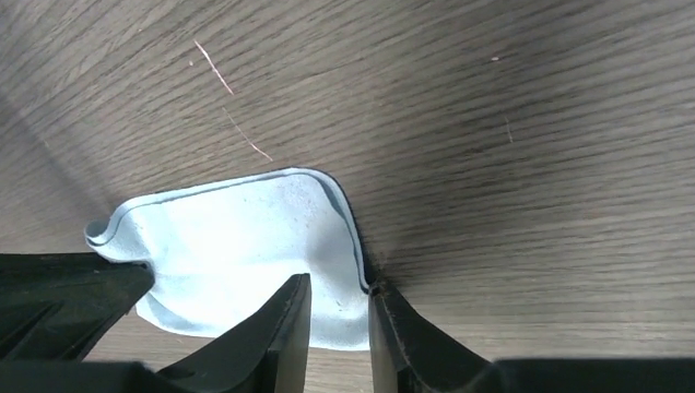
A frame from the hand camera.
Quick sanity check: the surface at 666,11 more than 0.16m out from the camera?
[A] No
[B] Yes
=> A
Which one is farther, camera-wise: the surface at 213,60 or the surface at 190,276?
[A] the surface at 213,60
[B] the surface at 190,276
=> B
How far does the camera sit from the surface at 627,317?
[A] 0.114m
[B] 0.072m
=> A
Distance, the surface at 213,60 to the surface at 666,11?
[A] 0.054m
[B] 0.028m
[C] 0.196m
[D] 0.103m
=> D
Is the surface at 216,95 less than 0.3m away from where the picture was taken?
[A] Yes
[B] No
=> A
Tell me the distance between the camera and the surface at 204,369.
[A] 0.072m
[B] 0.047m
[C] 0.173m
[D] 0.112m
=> A
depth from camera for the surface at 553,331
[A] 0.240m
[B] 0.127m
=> B
